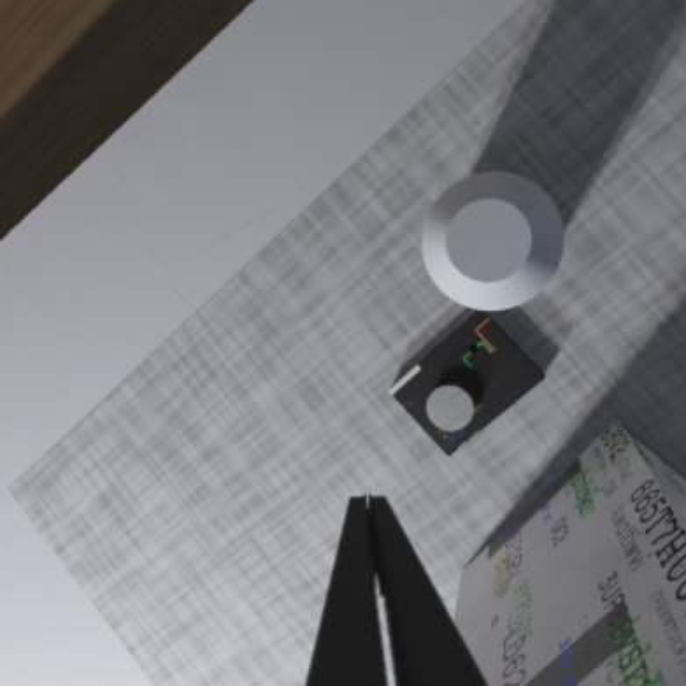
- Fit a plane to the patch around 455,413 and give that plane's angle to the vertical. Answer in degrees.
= 90
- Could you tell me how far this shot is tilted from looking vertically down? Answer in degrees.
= 16
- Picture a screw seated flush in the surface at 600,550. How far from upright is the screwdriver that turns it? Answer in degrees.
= 90
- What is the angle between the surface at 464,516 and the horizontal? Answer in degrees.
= 0
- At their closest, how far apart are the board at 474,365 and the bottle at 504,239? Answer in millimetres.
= 7
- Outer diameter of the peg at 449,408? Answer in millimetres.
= 26
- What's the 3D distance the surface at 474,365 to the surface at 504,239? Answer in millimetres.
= 143
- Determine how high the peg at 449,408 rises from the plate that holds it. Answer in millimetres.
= 9
